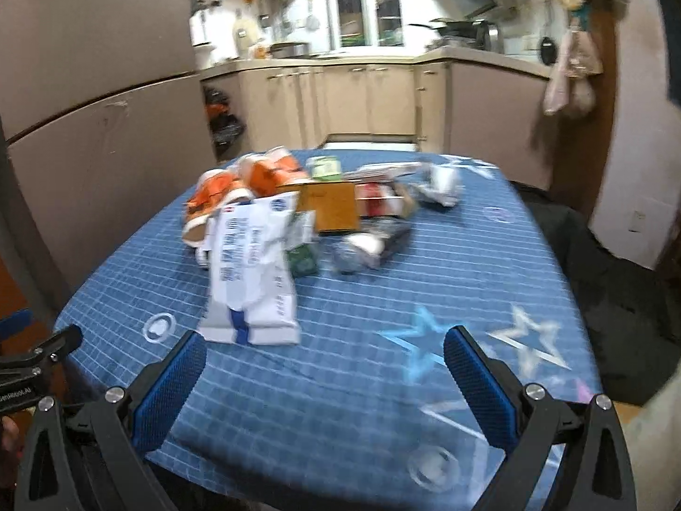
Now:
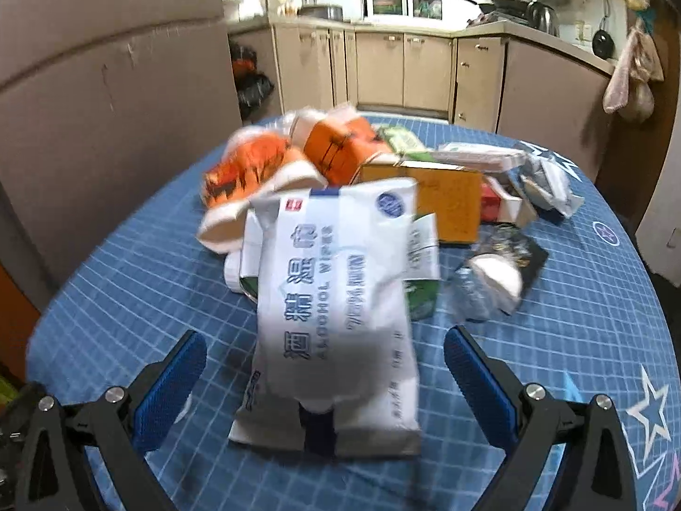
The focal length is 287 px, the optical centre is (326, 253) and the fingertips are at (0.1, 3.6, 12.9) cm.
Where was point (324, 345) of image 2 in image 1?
[239, 272]
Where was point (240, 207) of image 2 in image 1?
[206, 217]
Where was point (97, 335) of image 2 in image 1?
[114, 304]
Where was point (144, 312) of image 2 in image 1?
[147, 286]
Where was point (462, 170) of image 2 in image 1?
[347, 181]
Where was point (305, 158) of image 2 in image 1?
[245, 186]
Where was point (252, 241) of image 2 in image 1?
[210, 233]
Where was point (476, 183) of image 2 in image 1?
[356, 189]
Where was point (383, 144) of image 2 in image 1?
[301, 172]
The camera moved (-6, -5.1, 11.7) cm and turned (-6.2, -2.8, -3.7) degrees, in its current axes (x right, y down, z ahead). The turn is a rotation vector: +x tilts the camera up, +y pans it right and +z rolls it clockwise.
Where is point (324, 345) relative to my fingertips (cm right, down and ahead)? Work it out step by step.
Match in image 1: (239, 272)
Lens distortion: small
Corrected for the turn = (239, 272) rotated by (6.2, 2.8, 3.7) degrees = (254, 236)
Shift in y = 236 - 345 = -109 px
Pixels from centre = 236 - 253 = -17 px
Depth = (focal length * move down - pixels from centre * move ahead) / shift = (287 * (-5.1) - (-17) * 11.7) / (-109) = (-1463.7 - (-198.9)) / (-109) = -1264.8 / (-109) = 11.6 cm
Right of the camera: about -0.1 cm
Down from the camera: about 3.9 cm
Offset = (right, down, depth) - fingertips = (-0.1, 3.9, 11.6) - (0.1, 3.6, 12.9) = (-0.2, 0.3, -1.3) cm
Would closing now pinch that exact spot? yes
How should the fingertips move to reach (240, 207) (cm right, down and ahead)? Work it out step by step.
Match in image 1: (206, 217)
Lens distortion: too large to triangulate
Estimated depth: about 18.6 cm
Right of the camera: about -5.8 cm
Down from the camera: about -3.1 cm
Offset = (right, down, depth) - fingertips = (-5.8, -3.1, 18.6) - (0.1, 3.6, 12.9) = (-5.9, -6.7, 5.7) cm
Would closing now pinch that exact spot? no
